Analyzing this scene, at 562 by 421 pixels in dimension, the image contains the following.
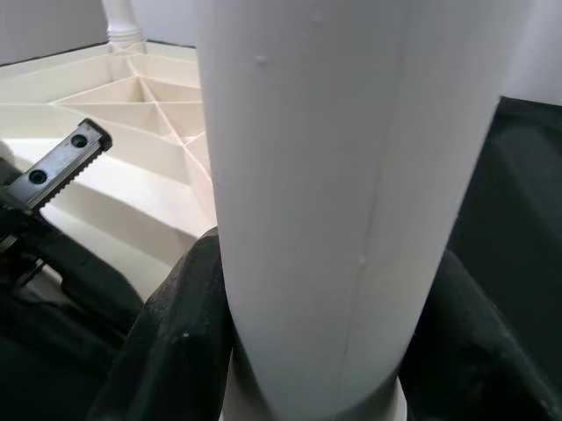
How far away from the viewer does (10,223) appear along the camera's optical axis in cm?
12.2

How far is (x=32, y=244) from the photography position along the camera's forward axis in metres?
0.124

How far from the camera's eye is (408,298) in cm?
5.4

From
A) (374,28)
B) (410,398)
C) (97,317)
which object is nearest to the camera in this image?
(374,28)

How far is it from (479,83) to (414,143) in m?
0.011

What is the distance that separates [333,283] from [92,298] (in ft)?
0.330

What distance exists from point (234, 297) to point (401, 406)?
0.132 feet

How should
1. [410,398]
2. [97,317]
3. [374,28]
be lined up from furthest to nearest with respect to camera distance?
[97,317], [410,398], [374,28]

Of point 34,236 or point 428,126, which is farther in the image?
point 34,236

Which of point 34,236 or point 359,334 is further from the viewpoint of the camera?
point 34,236

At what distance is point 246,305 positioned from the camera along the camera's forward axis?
5.7 cm

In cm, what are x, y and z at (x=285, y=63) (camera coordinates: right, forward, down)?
(0.1, 4.6, -1.8)

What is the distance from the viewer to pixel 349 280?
0.051 meters

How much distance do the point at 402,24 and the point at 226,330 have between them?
0.169 ft

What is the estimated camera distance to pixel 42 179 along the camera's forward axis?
130 mm

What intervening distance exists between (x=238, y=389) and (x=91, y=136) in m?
0.111

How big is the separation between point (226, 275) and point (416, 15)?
0.046 meters

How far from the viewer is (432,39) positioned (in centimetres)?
4.2

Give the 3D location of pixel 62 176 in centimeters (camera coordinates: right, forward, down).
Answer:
(-8.1, 13.1, -1.1)

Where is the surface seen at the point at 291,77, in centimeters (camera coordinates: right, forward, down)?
(0.1, 4.6, -1.7)

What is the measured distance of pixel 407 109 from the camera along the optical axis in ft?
0.149

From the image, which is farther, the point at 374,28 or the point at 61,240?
the point at 61,240

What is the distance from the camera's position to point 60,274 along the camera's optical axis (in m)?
0.125
